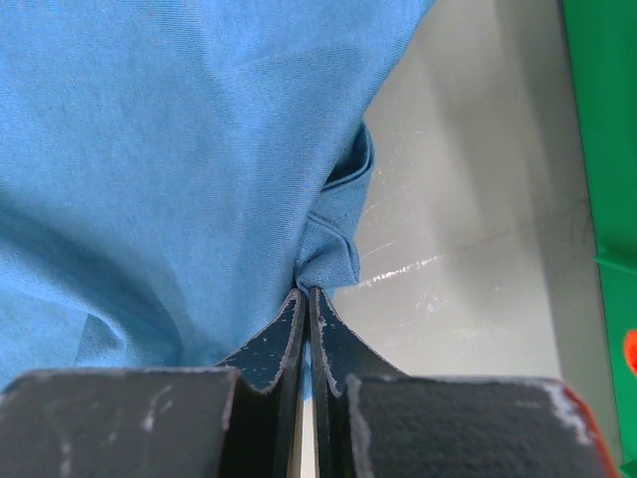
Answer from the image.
The extra depth of point x=478, y=214 over point x=115, y=17 is 1.6 in.
Measured from the camera, point x=181, y=122 is 5.7 in away.
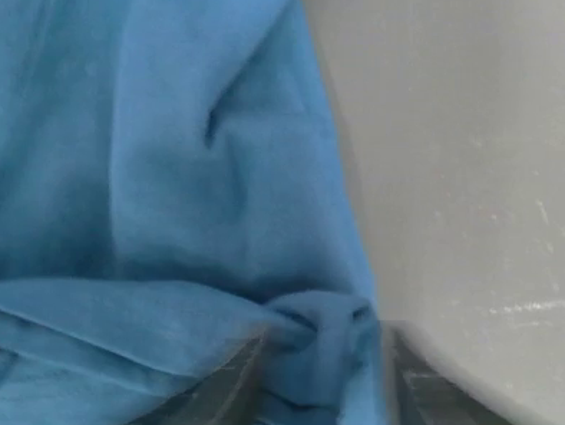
Measured from the camera, point x=185, y=121 is 6.4 in away.
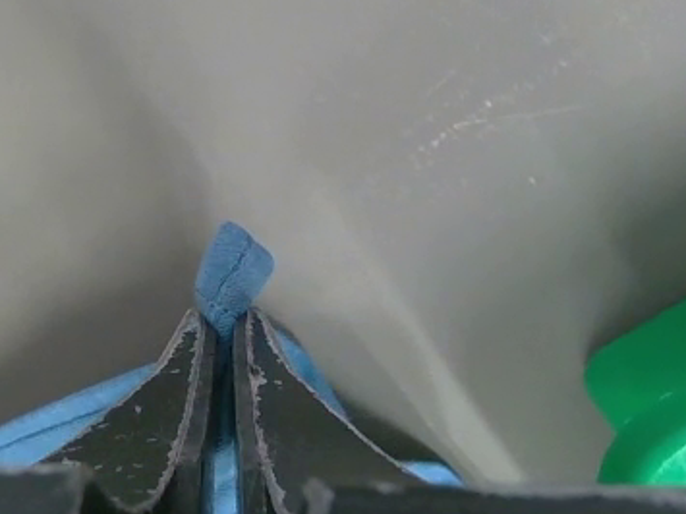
Measured from the camera, point x=124, y=491 is 2.6 in away.
